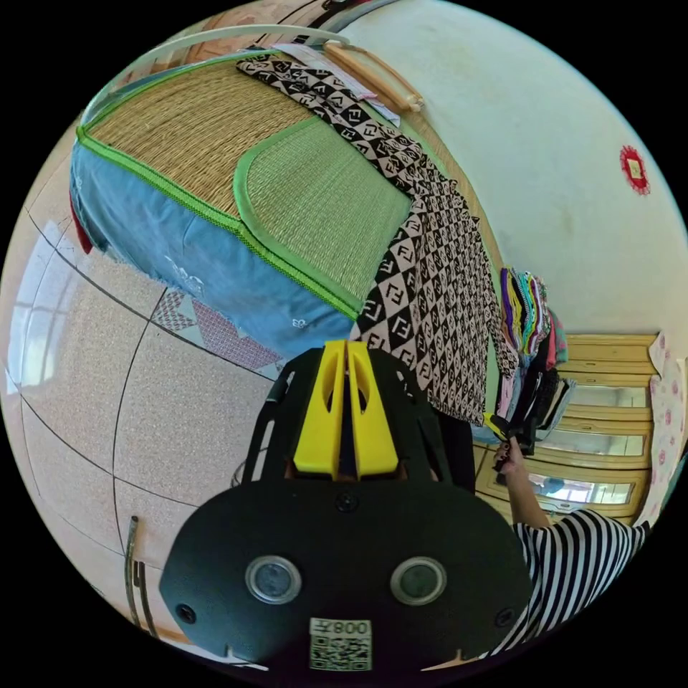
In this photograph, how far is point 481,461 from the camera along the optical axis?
1.413 metres

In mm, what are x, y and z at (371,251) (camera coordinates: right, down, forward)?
(39, -147, 280)

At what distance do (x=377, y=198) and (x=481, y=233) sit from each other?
0.799 m

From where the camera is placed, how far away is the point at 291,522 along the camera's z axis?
0.136 ft

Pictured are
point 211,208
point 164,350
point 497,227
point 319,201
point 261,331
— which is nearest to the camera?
point 211,208

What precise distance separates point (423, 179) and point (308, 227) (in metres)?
0.390

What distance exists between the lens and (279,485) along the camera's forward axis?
5.0cm

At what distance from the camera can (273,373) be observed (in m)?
0.752

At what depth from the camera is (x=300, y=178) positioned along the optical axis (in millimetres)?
202

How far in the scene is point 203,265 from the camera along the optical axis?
0.679ft

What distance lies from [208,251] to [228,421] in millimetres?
671

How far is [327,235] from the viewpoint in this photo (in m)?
0.231

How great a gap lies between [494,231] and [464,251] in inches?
29.24

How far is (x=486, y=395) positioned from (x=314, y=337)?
2.687ft

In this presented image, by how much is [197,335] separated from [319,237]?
606mm

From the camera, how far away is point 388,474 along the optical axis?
62 mm

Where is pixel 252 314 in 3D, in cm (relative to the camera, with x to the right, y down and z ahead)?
(-14.6, -5.4, 29.5)

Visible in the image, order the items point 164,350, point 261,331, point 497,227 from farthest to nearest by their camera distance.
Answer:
1. point 497,227
2. point 164,350
3. point 261,331

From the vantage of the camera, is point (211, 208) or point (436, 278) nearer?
point (211, 208)

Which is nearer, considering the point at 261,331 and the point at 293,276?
the point at 293,276

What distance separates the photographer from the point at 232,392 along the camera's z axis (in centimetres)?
66.5

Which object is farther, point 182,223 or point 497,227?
point 497,227

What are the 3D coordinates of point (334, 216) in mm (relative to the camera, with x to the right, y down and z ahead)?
(-15, -178, 237)
